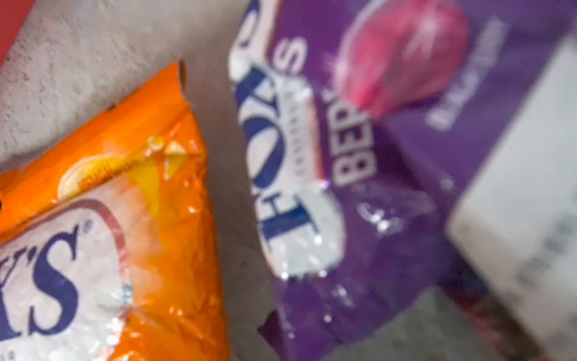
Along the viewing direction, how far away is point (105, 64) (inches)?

4.6 in

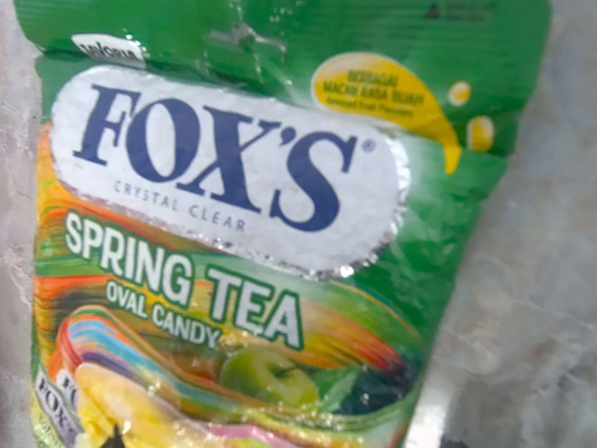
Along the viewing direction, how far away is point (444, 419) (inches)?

4.0 in

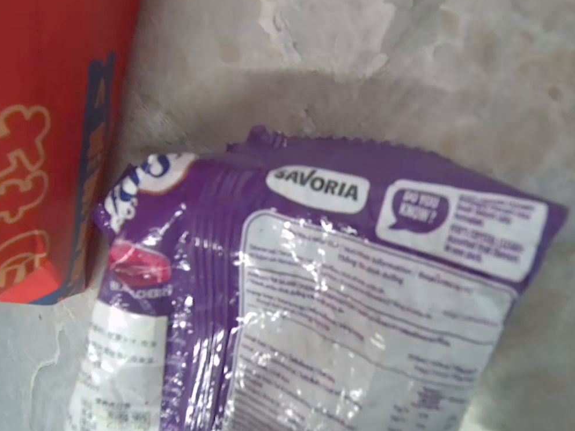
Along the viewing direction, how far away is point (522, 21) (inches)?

3.3 in

